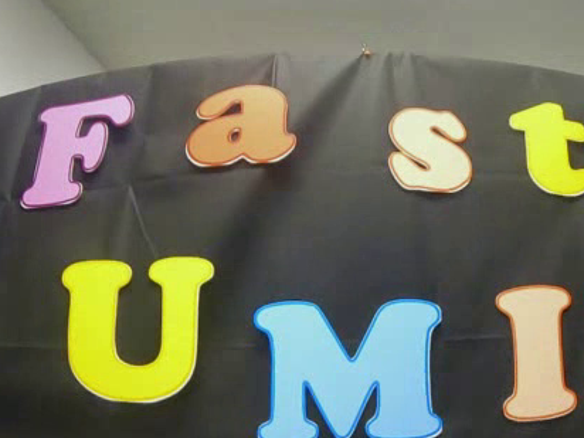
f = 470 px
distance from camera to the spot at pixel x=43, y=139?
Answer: About 99.1 cm from the camera.
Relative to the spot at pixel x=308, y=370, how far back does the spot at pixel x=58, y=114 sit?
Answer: 26.4 cm.
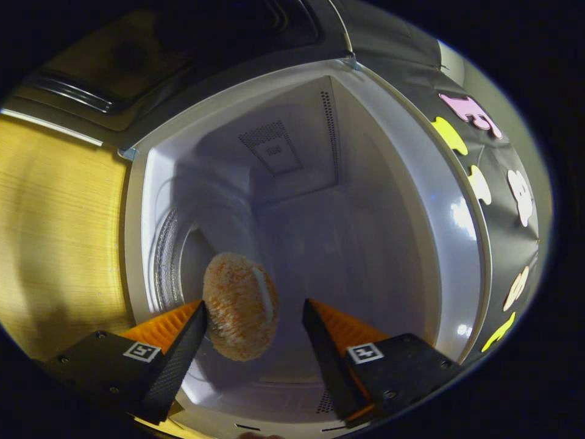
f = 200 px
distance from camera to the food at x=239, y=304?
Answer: About 11.8 cm from the camera.
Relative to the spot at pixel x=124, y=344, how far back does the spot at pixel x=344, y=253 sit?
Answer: 29.6 cm.
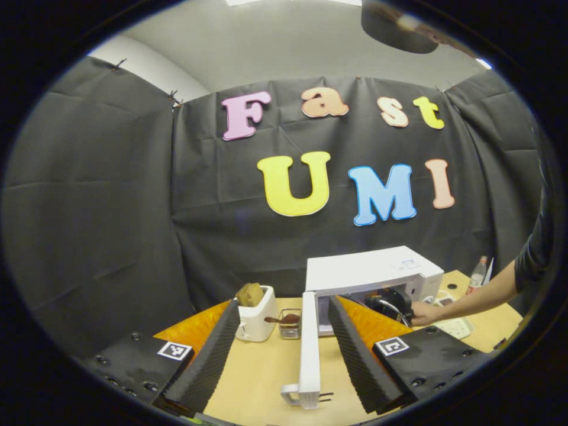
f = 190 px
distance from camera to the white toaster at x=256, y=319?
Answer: About 49.3 cm from the camera.
